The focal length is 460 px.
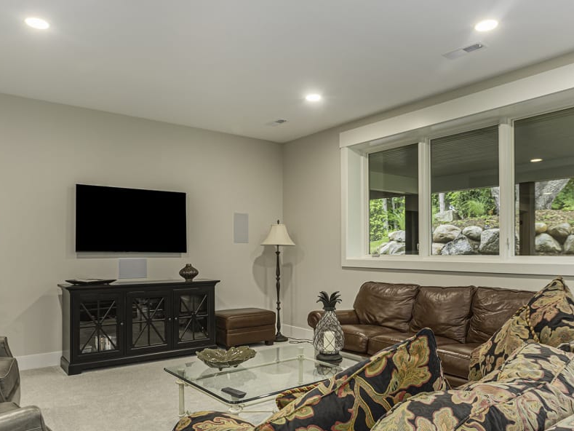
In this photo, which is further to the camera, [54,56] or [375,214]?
[375,214]

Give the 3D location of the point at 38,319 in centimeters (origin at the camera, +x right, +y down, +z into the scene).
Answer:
(-249, 105, 461)

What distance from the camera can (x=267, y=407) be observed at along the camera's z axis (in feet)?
10.8

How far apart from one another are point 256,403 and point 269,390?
15 centimetres

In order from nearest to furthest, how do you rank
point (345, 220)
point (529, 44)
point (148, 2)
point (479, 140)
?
point (148, 2)
point (529, 44)
point (479, 140)
point (345, 220)

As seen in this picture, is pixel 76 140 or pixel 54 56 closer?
pixel 54 56

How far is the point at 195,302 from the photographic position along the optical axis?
512 cm

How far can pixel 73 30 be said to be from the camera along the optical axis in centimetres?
331

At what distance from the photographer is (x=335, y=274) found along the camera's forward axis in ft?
18.4

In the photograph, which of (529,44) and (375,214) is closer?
(529,44)

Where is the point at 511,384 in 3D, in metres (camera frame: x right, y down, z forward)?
(0.53, 0.40, 1.05)

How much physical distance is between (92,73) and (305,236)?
10.3ft

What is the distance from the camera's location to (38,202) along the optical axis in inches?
186

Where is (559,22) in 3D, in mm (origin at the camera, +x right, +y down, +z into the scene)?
(1830, -1283, 3175)

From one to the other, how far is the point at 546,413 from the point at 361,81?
367 cm

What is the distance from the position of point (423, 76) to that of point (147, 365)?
152 inches

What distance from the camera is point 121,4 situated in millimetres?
2980

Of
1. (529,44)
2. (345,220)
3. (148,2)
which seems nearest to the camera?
(148,2)

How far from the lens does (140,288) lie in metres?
4.72

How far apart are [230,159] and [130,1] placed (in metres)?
3.18

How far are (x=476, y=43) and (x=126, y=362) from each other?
4.27 metres

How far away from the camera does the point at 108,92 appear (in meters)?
4.53

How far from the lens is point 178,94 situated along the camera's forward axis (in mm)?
4580
